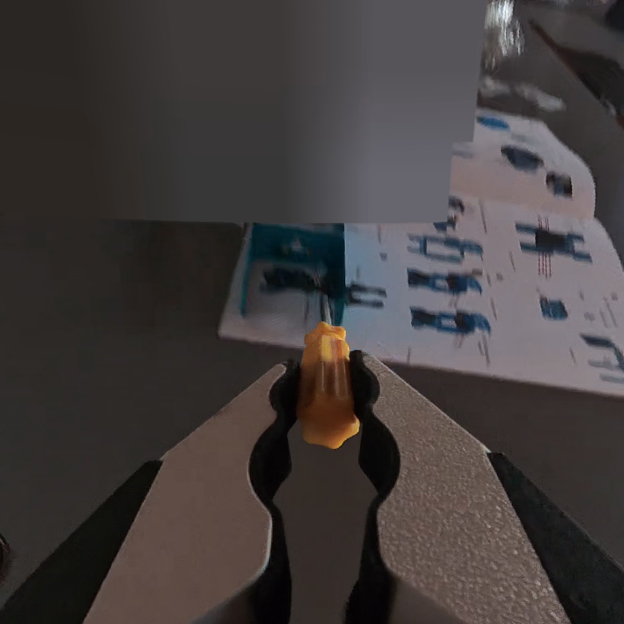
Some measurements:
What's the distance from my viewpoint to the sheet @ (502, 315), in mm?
about 316 mm
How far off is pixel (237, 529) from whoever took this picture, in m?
about 0.074 m
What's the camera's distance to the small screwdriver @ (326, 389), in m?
about 0.133 m
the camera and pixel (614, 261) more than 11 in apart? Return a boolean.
true
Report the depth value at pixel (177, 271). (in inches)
about 11.9 in
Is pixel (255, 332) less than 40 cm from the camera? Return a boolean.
true
